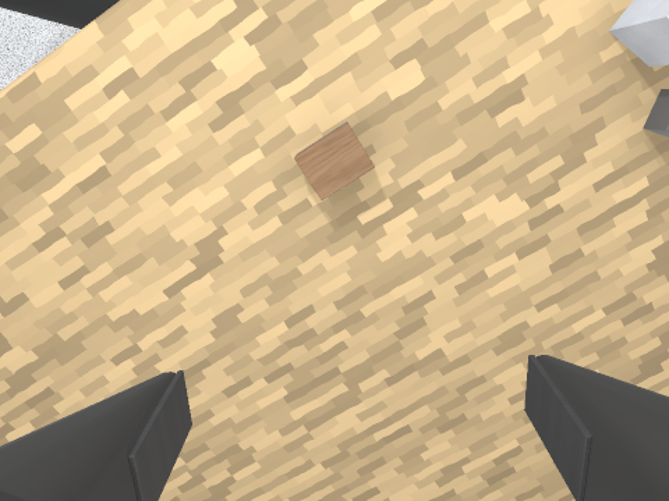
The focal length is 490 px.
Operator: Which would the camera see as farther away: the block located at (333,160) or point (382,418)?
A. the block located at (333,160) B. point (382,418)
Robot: B
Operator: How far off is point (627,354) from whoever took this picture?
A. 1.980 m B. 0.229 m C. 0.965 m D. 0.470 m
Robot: D
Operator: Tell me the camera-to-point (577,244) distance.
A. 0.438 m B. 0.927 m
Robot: A
